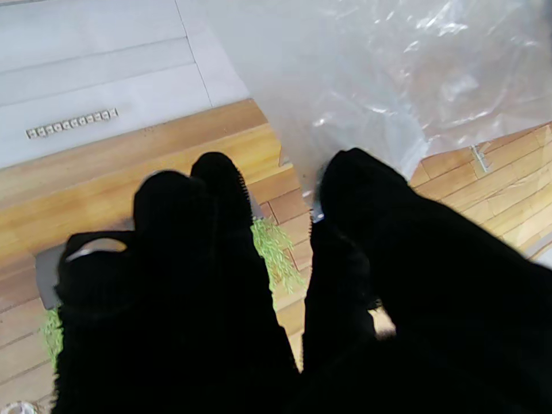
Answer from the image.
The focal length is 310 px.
(1) What's the range from the camera to point (9, 91)?
A. 248 mm
B. 457 mm
Solution: A.
(2) What's the distance to point (537, 203) from the camera position?
A. 209 mm
B. 534 mm
C. 334 mm
D. 853 mm
Solution: B.
(3) Tell me the distance from the viewpoint to point (75, 45).
A. 268 mm
B. 498 mm
C. 145 mm
D. 924 mm
Solution: A.
(4) Judging from the image, how far is point (9, 91) from point (430, 158)?
A. 1042 mm
B. 498 mm
Solution: B.
(5) In terms of depth, which comes first from the camera: point (3, 351) or point (415, 181)?
A. point (3, 351)
B. point (415, 181)
Solution: A.
(6) Which is the more distant of point (38, 34) and point (430, 158)?
A. point (38, 34)
B. point (430, 158)
Solution: B.
(7) Using depth, how far is point (38, 34) from point (537, 203)?
A. 447 mm
B. 287 mm
C. 1081 mm
D. 695 mm
Solution: D.
